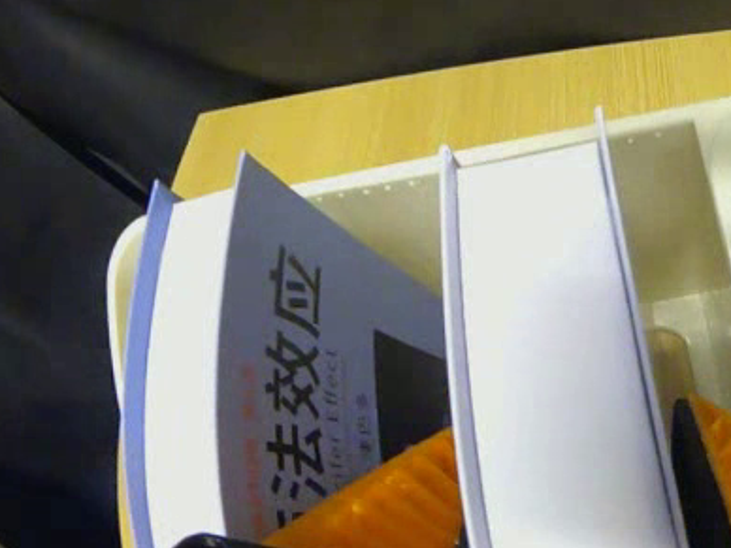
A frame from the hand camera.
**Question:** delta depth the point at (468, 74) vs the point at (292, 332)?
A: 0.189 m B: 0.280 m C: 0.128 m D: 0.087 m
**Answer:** B: 0.280 m

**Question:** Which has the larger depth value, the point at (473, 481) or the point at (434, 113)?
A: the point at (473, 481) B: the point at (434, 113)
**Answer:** B: the point at (434, 113)

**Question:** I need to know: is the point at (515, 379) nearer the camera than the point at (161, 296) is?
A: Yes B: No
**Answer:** A: Yes

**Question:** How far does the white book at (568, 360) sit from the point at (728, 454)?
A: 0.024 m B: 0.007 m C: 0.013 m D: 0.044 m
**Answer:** D: 0.044 m

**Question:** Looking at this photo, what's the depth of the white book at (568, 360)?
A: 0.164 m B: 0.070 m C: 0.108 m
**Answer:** C: 0.108 m

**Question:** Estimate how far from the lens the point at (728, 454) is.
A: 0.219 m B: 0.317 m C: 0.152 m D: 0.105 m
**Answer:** D: 0.105 m

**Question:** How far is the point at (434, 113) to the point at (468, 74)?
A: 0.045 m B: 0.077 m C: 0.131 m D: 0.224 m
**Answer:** A: 0.045 m

